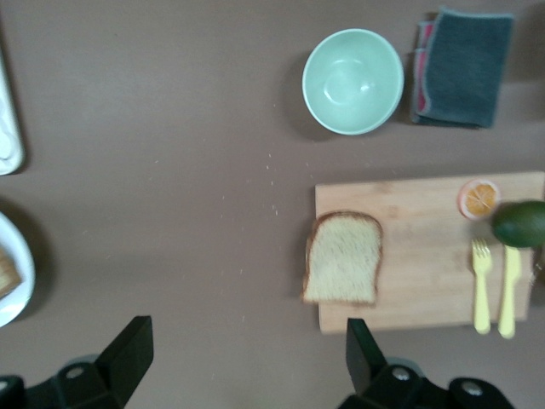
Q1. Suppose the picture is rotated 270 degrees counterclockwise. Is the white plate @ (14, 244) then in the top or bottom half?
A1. top

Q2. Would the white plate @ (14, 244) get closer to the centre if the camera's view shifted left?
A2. yes

